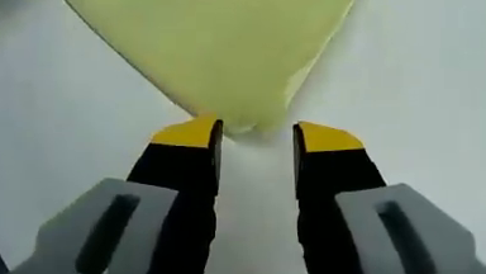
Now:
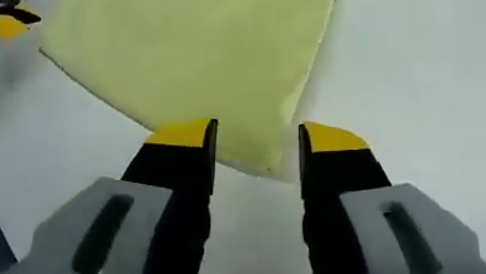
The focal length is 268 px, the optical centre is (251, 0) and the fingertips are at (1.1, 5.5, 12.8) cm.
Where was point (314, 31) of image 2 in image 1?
[327, 25]
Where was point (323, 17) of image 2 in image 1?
[339, 14]
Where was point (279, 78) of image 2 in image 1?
[285, 61]
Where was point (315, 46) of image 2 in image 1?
[325, 40]
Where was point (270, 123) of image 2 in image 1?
[272, 100]
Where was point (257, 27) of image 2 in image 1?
[275, 6]
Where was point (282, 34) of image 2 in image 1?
[299, 19]
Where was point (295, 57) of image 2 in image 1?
[304, 46]
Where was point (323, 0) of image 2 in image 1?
out of view
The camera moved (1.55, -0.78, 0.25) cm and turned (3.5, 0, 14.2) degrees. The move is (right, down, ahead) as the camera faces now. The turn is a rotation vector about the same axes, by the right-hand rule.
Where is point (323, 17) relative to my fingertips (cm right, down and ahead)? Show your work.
In image 1: (339, 14)
Lens distortion: too large to triangulate
Depth by eye ≈ 18.0 cm
Right of the camera ≈ 5.0 cm
Down from the camera ≈ 1.1 cm
Offset = (right, down, depth) - fingertips = (5.0, 1.1, 18.0) - (1.1, 5.5, 12.8) = (3.9, -4.4, 5.2) cm
Between the fingers? no
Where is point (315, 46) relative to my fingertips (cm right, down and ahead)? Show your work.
In image 1: (325, 40)
Lens distortion: too large to triangulate
Depth by eye ≈ 16.5 cm
Right of the camera ≈ 4.1 cm
Down from the camera ≈ 2.9 cm
Offset = (right, down, depth) - fingertips = (4.1, 2.9, 16.5) - (1.1, 5.5, 12.8) = (3.0, -2.6, 3.7) cm
Between the fingers? no
